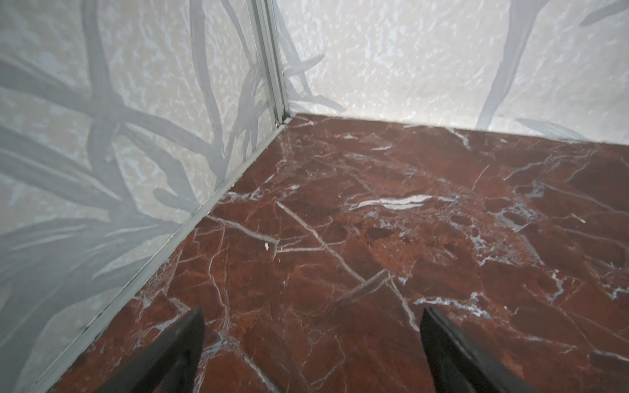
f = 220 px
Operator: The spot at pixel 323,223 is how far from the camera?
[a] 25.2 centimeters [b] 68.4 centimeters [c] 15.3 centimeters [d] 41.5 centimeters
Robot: a
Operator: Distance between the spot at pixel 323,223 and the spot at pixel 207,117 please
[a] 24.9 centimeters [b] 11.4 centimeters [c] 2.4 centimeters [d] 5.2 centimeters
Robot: a
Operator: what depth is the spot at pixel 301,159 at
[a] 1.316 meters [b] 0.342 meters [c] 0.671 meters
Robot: b
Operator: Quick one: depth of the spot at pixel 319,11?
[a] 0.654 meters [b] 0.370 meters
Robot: b
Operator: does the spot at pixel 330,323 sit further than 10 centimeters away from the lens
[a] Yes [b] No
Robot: a
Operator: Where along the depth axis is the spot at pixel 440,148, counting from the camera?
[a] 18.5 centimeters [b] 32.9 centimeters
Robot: b
